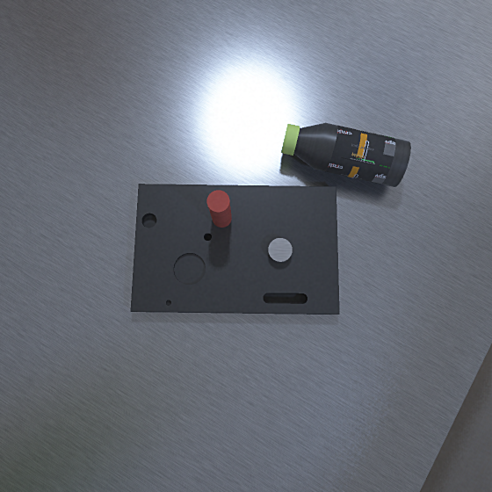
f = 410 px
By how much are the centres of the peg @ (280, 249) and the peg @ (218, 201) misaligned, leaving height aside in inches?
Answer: approximately 3 inches
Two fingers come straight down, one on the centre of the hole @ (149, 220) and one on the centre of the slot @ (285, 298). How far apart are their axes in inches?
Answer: approximately 6 inches
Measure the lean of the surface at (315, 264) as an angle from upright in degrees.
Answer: approximately 90 degrees
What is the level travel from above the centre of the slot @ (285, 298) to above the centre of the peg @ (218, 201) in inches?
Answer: approximately 4 inches
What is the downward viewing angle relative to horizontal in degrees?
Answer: approximately 80 degrees
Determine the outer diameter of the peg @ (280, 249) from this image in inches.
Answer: approximately 1 inch
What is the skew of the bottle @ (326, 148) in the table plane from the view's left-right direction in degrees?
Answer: approximately 13 degrees
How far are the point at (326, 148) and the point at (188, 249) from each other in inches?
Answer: approximately 7 inches
